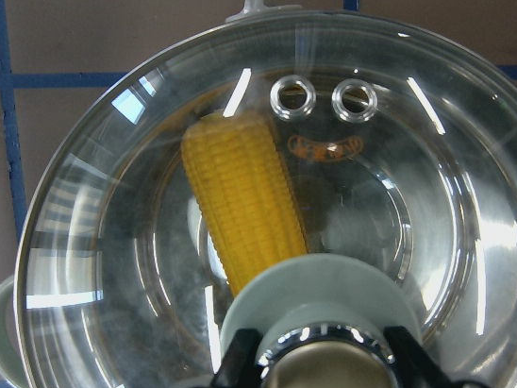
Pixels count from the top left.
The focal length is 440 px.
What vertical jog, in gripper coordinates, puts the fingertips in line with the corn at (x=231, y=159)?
up by 2.7 inches
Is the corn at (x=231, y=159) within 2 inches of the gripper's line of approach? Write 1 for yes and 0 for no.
0
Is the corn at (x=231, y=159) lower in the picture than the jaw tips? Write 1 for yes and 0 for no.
0
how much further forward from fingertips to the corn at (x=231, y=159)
2.4 inches
